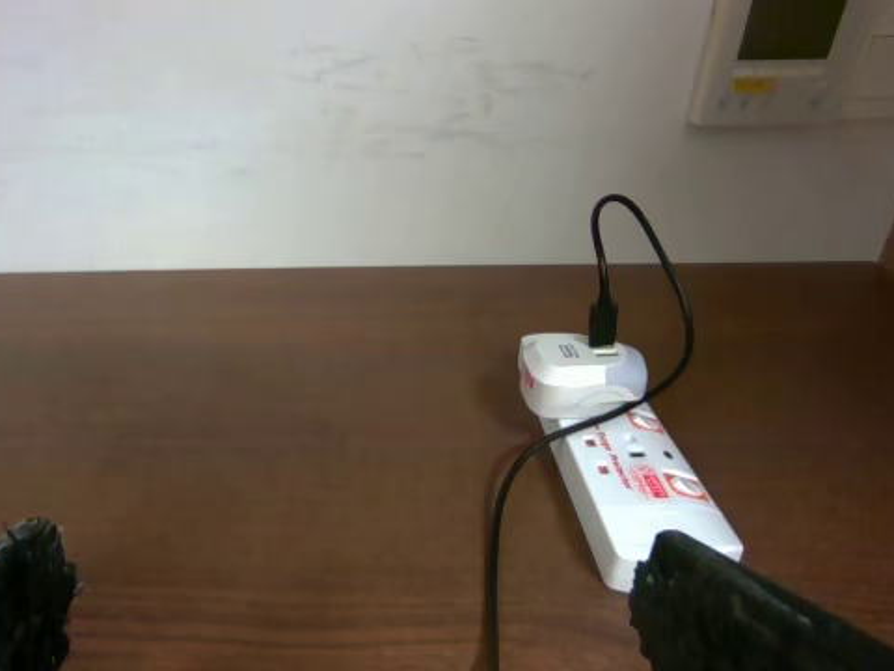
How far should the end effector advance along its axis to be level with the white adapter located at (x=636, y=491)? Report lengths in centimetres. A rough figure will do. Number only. 17
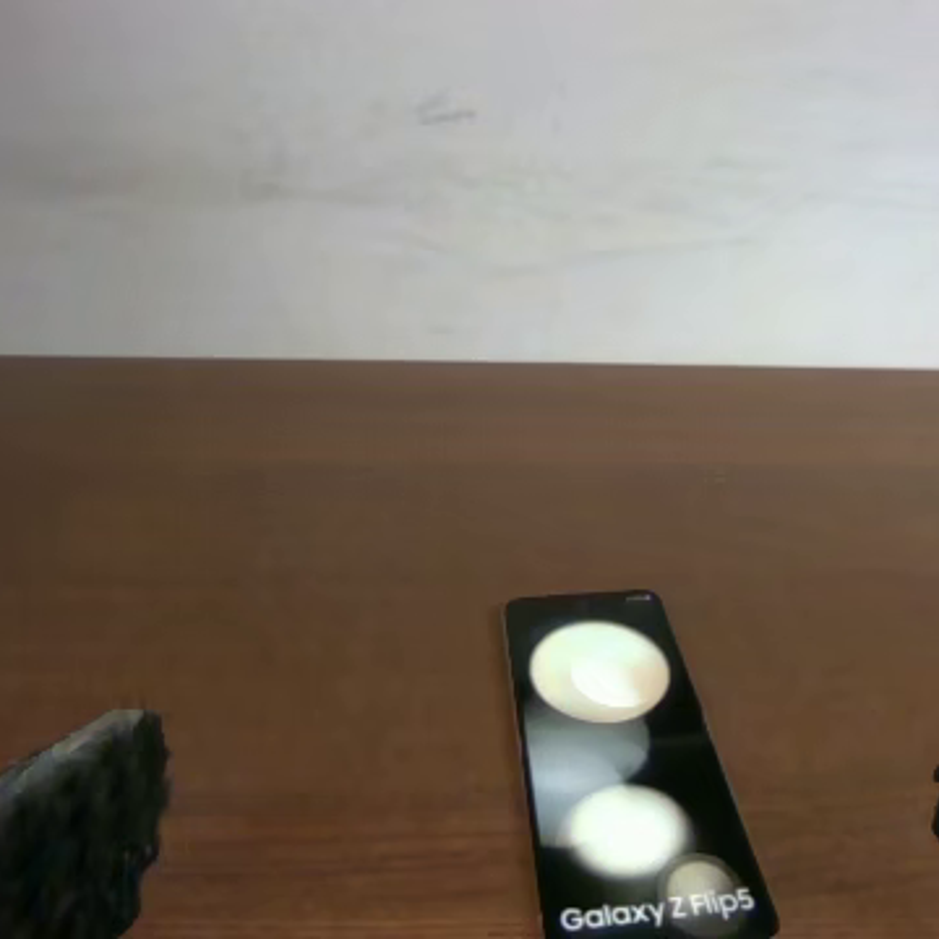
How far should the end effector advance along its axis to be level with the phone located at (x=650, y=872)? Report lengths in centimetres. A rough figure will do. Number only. 11
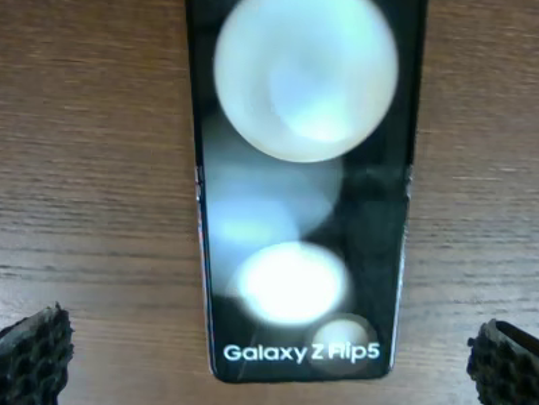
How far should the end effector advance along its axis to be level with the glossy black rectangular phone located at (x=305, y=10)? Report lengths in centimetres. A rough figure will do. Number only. 7
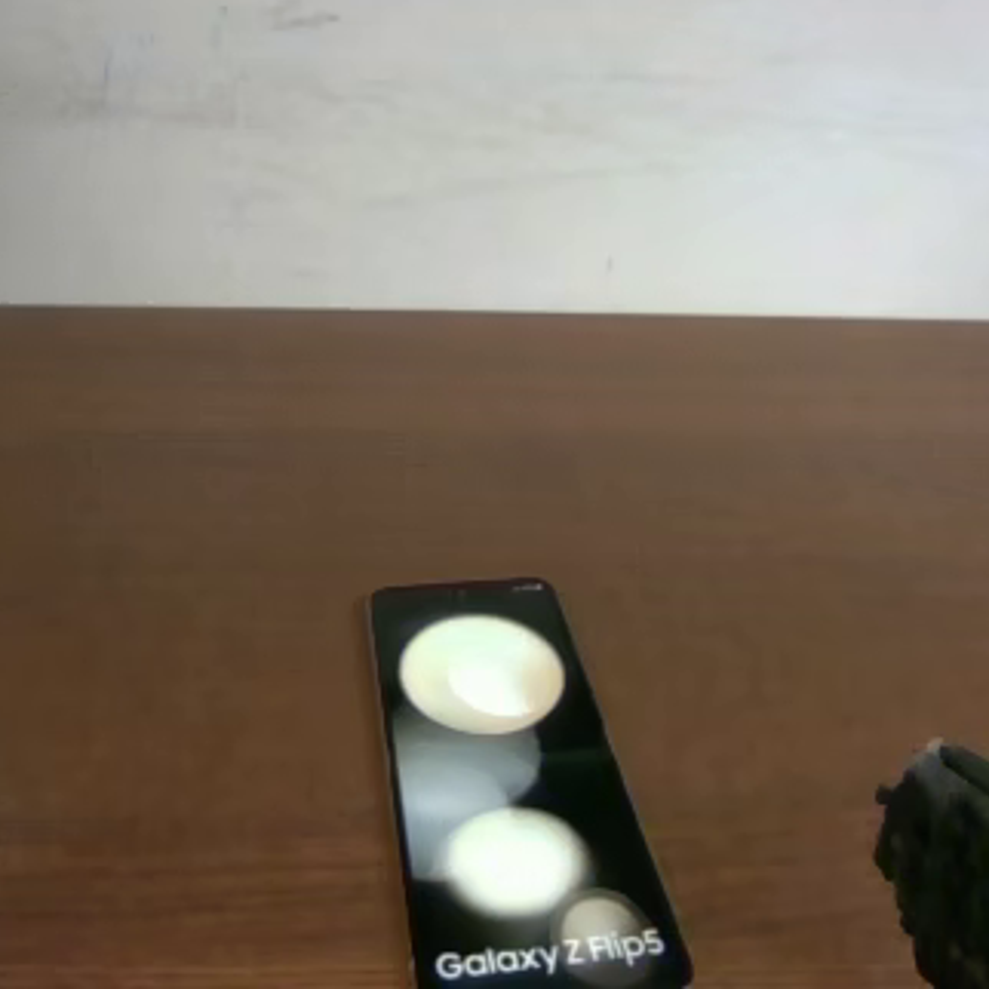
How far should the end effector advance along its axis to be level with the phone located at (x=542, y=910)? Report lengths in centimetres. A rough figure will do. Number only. 11
